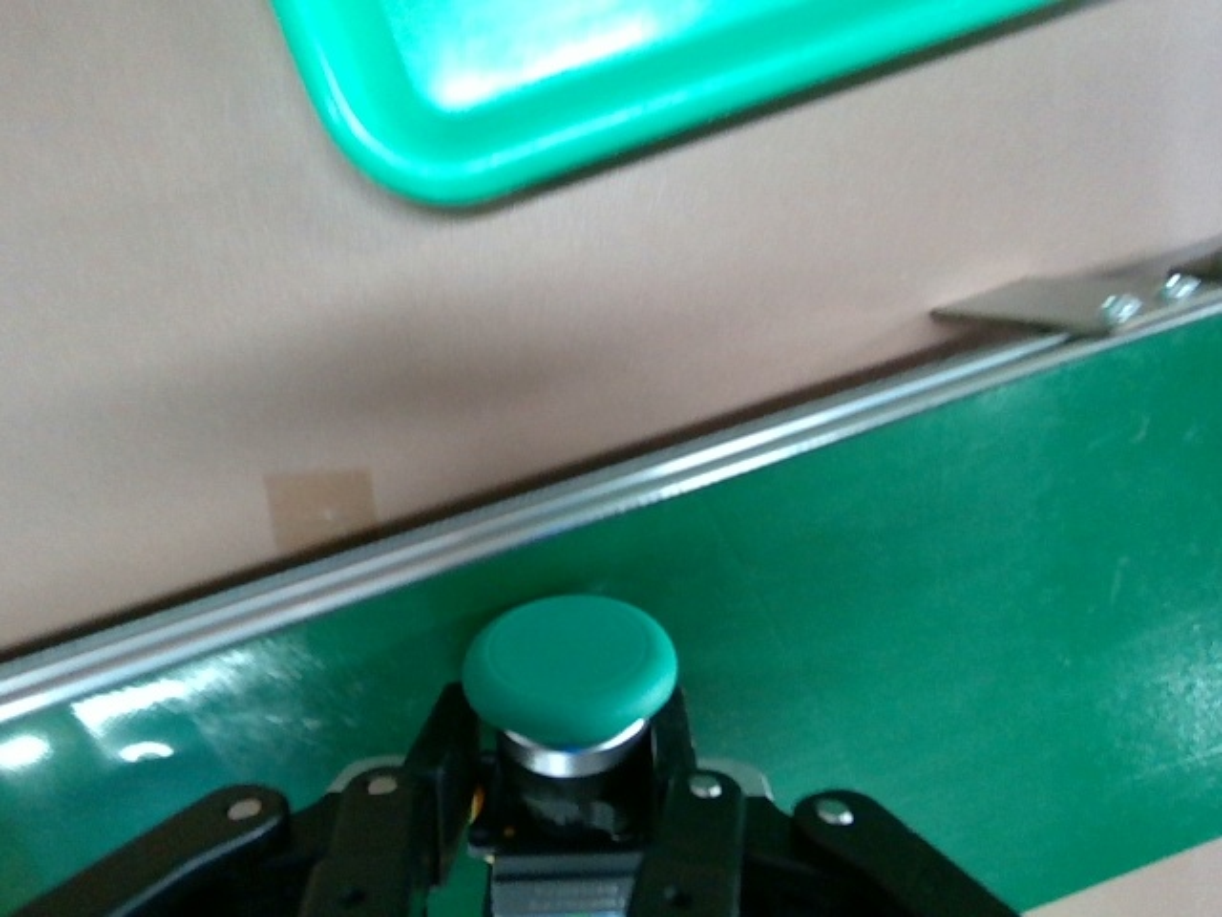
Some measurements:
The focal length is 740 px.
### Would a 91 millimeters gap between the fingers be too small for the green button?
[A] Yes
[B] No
B

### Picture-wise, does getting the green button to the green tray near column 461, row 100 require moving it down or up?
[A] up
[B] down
A

